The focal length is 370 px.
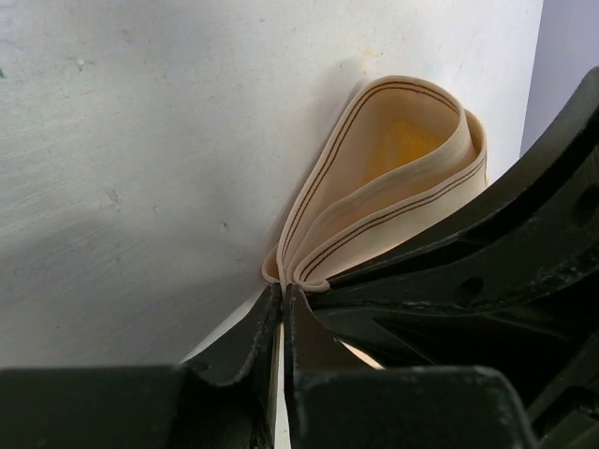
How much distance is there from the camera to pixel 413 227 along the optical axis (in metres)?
0.16

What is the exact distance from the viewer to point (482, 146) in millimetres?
170

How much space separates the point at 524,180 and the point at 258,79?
0.09m

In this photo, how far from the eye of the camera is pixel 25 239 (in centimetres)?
8.9

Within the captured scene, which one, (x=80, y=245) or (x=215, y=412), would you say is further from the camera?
(x=80, y=245)

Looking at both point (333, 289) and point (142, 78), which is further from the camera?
point (333, 289)

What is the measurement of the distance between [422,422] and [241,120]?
11.8 centimetres

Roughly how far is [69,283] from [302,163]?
0.322 feet

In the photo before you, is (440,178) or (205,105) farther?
(440,178)

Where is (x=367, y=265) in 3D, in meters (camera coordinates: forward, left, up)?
(0.128, -0.022, -0.013)

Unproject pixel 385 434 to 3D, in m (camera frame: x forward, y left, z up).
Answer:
(0.030, -0.007, -0.017)

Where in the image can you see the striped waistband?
(402, 159)

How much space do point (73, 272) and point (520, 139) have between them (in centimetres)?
52.2

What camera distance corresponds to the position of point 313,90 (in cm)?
15.4

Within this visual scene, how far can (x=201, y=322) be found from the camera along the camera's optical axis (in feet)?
0.45

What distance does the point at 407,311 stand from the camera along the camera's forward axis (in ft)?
0.35

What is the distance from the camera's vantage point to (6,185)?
84 millimetres

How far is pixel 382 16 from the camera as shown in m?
0.18
